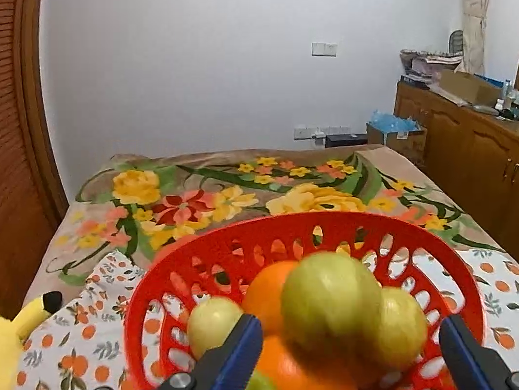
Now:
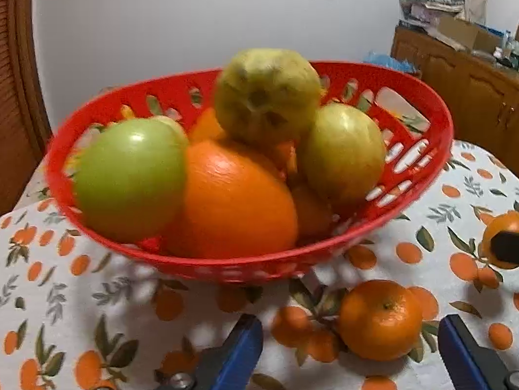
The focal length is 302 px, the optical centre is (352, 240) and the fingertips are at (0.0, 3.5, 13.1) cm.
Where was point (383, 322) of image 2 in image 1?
out of view
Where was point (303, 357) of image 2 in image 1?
out of view
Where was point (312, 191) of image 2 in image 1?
[365, 360]
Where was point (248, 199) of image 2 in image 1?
out of view
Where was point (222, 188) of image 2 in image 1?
out of view
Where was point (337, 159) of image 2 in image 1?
[391, 352]
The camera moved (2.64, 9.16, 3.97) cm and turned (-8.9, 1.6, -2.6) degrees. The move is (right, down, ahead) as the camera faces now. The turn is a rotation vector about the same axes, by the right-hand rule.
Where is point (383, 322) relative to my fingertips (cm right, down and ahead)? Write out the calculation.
In image 1: out of view, so can't triangulate
Depth by eye ≈ 14.4 cm
Right of the camera = (x - centre x) * depth / focal length = (383 - 352) * 14.4 / 302 = 1.5 cm
Down from the camera = (y - centre y) * depth / focal length = (322 - 240) * 14.4 / 302 = 3.9 cm
From the fingertips = (right, down, depth) - fingertips = (1.5, 3.9, 14.4) - (0.0, 3.5, 13.1) = (1.5, 0.4, 1.3) cm
Would the fingertips close on that exact spot? maybe
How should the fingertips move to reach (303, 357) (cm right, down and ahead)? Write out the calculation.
In image 1: out of view, so can't triangulate
Depth by eye ≈ 15.9 cm
Right of the camera ≈ -2.8 cm
Down from the camera ≈ 6.5 cm
From the fingertips = (right, down, depth) - fingertips = (-2.8, 6.5, 15.9) - (0.0, 3.5, 13.1) = (-2.8, 3.0, 2.8) cm
Would the fingertips close on that exact spot? no
